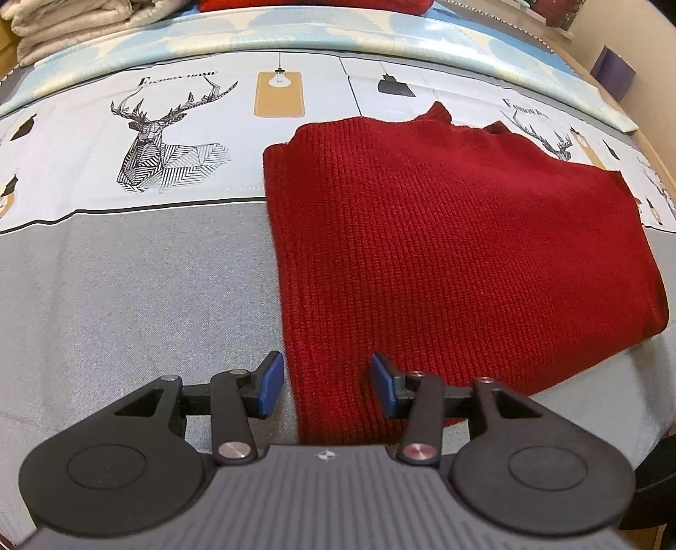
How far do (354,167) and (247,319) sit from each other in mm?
142

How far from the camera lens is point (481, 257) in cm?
21.0

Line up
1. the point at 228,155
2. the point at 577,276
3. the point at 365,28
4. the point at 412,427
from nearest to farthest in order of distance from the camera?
the point at 412,427
the point at 577,276
the point at 228,155
the point at 365,28

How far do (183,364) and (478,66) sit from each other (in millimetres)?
699

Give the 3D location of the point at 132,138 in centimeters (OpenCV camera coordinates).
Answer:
(-23.2, -17.0, 29.1)

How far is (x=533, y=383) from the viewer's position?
0.584 feet

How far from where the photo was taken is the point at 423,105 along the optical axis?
0.384 m

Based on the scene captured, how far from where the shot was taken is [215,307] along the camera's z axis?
0.731 feet

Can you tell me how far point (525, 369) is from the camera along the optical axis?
0.175m

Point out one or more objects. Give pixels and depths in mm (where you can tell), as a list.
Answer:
- red sweater (456,254)
- deer-print sheet (169,139): 294 mm
- bed (127,296): 215 mm

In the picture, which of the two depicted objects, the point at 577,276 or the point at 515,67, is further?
the point at 515,67

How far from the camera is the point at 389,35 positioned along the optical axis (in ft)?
1.591

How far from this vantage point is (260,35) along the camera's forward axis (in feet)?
1.372

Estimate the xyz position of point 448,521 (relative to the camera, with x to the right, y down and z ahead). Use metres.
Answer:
(0.021, 0.041, 0.040)

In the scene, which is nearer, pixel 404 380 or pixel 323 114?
pixel 404 380

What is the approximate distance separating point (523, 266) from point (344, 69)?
0.388 meters

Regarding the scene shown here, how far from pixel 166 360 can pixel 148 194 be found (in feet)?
0.531

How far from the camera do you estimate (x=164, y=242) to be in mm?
240
